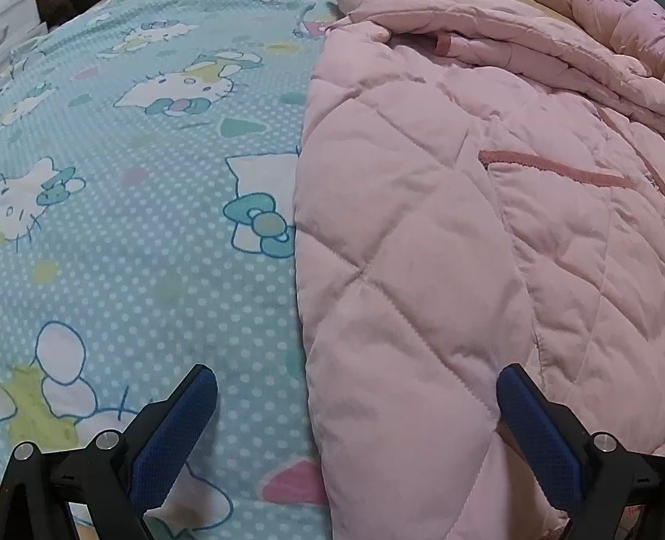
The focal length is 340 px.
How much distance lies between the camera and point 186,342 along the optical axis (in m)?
0.124

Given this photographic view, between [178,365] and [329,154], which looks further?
[329,154]

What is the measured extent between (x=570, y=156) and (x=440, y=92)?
0.307 ft

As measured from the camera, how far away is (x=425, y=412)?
8.8 cm

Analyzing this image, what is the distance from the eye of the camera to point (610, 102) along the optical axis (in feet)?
0.868

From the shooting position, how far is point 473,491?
0.263ft

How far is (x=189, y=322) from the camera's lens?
0.128m

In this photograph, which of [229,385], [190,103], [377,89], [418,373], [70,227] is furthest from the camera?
[190,103]

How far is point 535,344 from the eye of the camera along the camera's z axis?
0.357 ft

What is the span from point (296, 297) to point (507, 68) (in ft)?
0.992

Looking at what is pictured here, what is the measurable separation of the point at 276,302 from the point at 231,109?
146 millimetres

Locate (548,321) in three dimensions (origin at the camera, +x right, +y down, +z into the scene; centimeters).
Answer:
(8.3, 2.0, 11.2)

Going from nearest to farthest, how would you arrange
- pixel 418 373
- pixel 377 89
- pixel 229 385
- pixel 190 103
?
pixel 418 373 → pixel 229 385 → pixel 377 89 → pixel 190 103

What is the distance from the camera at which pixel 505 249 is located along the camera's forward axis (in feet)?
0.397

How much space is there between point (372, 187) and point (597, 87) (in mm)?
350

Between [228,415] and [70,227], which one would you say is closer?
[228,415]

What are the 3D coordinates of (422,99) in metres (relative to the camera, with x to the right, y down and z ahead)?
(0.050, -0.097, 0.173)

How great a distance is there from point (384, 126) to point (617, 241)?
13.3 cm

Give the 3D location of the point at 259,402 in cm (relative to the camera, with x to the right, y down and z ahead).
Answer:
(-2.7, 4.8, 11.6)

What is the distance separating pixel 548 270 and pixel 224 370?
5.29 inches

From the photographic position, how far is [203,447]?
0.351 feet

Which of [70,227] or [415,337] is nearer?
[415,337]

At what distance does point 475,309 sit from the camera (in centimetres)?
10.5
